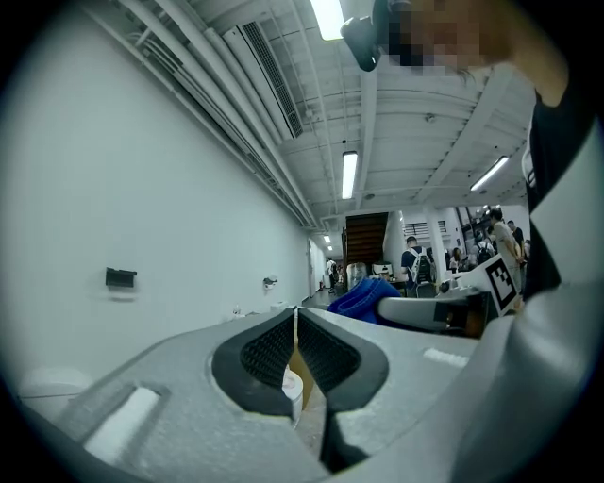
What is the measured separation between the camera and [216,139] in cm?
127.7

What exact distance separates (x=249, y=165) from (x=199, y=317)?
1.809 metres

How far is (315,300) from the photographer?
454.9cm

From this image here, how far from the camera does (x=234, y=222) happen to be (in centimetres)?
155.5

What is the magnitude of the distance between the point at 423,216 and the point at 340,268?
3.376 metres

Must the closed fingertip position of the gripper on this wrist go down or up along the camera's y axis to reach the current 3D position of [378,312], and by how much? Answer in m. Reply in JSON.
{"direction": "down", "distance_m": 0.025}

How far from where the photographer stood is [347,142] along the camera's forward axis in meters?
1.793

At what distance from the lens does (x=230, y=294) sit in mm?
1356

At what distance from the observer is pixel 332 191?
305.7 centimetres

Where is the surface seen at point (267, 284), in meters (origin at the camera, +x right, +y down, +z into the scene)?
(-0.445, 0.674, 2.008)

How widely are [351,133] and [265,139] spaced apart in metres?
1.181

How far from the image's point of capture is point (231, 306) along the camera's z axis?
133.2 cm

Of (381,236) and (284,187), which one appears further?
(381,236)

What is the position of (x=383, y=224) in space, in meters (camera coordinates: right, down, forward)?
(2.605, -0.415, 3.938)

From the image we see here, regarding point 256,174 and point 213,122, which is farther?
point 256,174

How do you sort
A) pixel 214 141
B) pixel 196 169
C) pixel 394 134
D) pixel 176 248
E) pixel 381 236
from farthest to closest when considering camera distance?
pixel 381 236 → pixel 394 134 → pixel 214 141 → pixel 196 169 → pixel 176 248

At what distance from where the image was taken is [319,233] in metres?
4.666

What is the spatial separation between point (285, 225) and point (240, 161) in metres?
1.672

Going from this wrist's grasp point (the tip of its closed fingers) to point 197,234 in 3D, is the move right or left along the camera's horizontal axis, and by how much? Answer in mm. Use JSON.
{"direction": "left", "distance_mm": 864}

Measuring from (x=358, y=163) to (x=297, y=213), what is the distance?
1.759 meters

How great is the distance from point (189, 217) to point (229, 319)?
41.70 inches

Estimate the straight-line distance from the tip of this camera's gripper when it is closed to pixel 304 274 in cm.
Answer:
416.2

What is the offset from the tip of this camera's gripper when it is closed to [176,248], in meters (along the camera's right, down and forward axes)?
(-0.913, 0.021, 0.759)

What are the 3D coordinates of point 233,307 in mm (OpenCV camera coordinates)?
(-684, 731, 1357)

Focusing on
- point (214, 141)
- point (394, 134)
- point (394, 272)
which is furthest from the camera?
point (394, 272)

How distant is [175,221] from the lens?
87.5cm

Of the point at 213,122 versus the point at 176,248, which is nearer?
the point at 176,248
